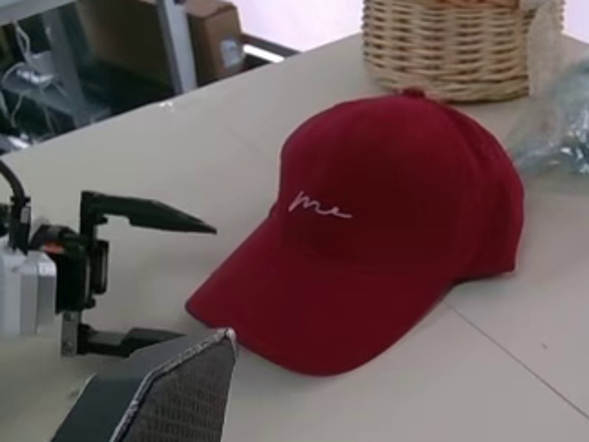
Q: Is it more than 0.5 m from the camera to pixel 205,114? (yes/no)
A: Yes.
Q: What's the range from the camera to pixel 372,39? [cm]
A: Estimated at 75.8 cm.
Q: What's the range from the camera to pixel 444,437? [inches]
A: Roughly 15.4 in.
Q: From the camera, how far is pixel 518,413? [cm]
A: 39.7 cm from the camera.
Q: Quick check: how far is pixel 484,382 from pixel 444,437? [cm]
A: ~5.1 cm
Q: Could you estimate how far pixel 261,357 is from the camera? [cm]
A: Its depth is about 46.6 cm.
